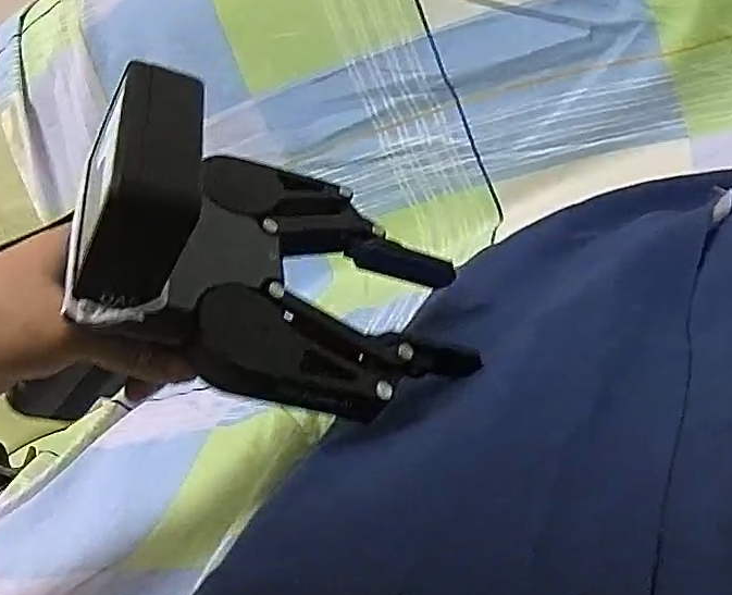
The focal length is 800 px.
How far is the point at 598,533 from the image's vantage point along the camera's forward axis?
23.8 centimetres

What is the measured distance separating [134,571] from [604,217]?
1.134ft

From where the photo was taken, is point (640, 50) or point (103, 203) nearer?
point (103, 203)

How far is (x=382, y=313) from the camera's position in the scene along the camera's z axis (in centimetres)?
62.3

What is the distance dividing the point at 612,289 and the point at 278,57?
0.438 m

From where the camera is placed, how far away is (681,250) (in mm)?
402

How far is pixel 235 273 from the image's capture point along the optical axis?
1.121 ft

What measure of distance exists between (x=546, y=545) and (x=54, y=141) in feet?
2.513

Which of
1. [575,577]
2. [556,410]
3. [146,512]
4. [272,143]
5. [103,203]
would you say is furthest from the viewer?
[272,143]

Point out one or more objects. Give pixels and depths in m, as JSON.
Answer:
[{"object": "garment", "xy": [619, 388], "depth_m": 0.308}]

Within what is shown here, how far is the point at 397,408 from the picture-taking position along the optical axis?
36.2cm

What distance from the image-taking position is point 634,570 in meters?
0.218

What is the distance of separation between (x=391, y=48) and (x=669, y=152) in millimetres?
243

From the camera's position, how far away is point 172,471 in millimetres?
538

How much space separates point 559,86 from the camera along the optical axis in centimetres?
63.6

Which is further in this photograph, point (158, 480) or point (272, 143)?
point (272, 143)

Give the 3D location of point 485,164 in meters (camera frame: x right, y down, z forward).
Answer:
(0.099, -0.113, 0.687)

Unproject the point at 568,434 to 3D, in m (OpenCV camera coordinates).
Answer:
(0.073, 0.049, 0.290)
